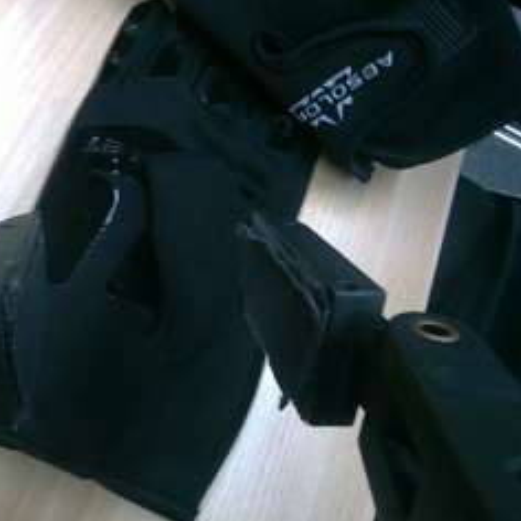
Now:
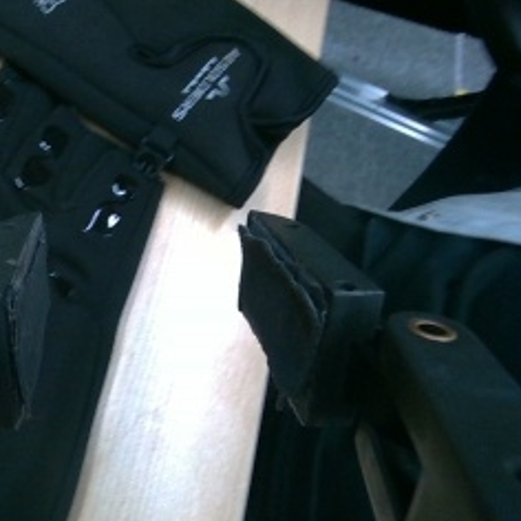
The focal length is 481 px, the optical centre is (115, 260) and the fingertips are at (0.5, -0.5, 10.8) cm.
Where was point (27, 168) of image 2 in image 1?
[212, 89]
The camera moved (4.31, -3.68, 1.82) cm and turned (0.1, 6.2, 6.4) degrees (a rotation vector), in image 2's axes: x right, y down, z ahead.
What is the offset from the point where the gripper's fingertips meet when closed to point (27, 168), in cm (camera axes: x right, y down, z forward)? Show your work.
Match in image 1: (212, 89)
Lens distortion: small
Corrected for the turn = (212, 89) rotated by (-0.1, -6.2, -6.4) degrees = (140, 86)
Shift in x = 140 − 27 = 113 px
Pixels from centre = 140 − 115 = 25 px
Depth = (focal length × move right − pixels from centre × move ahead) ÷ shift = (481 × 4.31 − 25 × 1.82) ÷ 113 = (2073.11 − 45.5) ÷ 113 = 2027.61 ÷ 113 = 17.9 cm
Right of the camera = (x − centre x) × depth ÷ focal length = (27 − 115) × 17.9 ÷ 481 = -3.3 cm
Down from the camera = (y − centre y) × depth ÷ focal length = (168 − 260) × 17.9 ÷ 481 = -3.4 cm
Offset = (right, down, depth) − fingertips = (-3.3, -3.4, 17.9) − (0.5, -0.5, 10.8) = (-3.8, -2.9, 7.1) cm
Would the fingertips close on that exact spot? no
